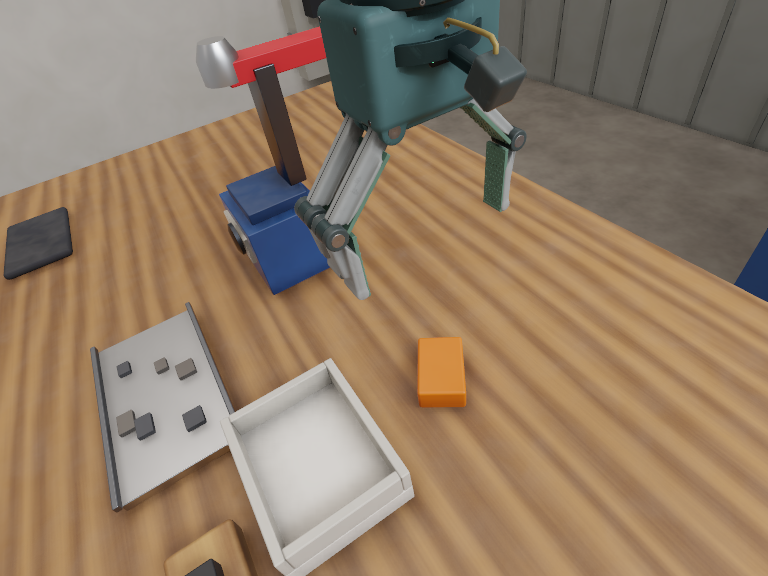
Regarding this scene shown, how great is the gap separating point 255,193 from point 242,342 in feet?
0.79

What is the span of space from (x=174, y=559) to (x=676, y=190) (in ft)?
7.98

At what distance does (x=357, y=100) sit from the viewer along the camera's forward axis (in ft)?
0.97

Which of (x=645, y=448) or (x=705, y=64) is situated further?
(x=705, y=64)

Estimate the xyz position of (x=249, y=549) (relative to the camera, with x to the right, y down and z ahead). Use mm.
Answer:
(-145, 282, 470)

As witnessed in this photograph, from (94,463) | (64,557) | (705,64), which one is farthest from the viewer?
(705,64)

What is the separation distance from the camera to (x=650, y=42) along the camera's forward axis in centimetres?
244.3

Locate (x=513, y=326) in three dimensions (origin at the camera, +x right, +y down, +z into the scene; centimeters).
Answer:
(18.9, 5.6, 63.7)

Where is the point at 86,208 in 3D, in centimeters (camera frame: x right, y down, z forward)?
(-72.4, -19.4, 106.2)

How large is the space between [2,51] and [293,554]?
351.7 centimetres

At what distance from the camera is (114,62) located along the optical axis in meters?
2.91

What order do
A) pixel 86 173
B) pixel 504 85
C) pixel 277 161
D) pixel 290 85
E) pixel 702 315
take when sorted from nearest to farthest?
1. pixel 504 85
2. pixel 702 315
3. pixel 277 161
4. pixel 86 173
5. pixel 290 85

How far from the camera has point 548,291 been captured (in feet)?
2.22

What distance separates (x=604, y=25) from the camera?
2617mm

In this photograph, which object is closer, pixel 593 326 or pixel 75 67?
pixel 593 326

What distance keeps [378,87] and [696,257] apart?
1.96m

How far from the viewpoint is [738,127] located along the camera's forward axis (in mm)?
2279

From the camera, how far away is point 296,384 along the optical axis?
0.54 metres

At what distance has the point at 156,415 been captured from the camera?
1.935 ft

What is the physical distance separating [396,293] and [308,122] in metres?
0.76

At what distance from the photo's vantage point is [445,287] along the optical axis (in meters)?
0.71

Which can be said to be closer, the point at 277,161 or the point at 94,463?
the point at 94,463

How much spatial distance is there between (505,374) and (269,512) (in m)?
0.33
